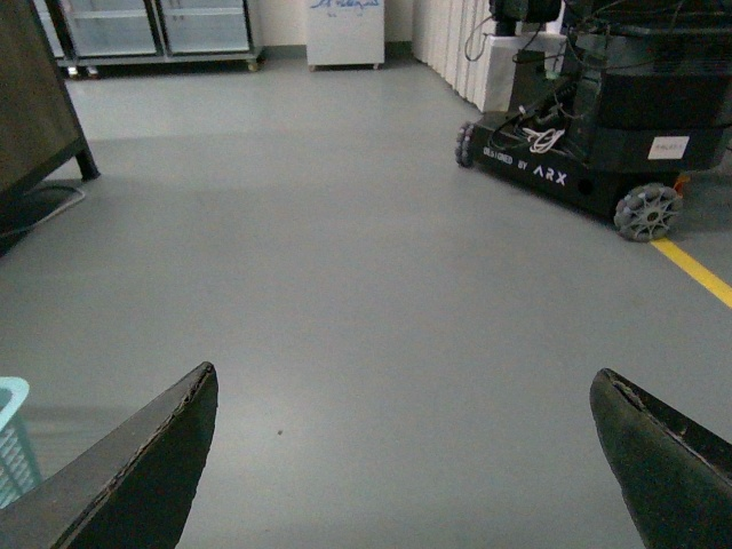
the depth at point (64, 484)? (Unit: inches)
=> Around 2.6 inches
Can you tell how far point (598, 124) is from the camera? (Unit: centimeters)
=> Around 106.7 centimeters
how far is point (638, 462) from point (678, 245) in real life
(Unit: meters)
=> Around 1.371 meters
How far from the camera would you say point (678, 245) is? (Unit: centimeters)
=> Around 120.3 centimeters
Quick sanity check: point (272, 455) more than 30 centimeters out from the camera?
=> Yes
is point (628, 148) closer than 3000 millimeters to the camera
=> Yes
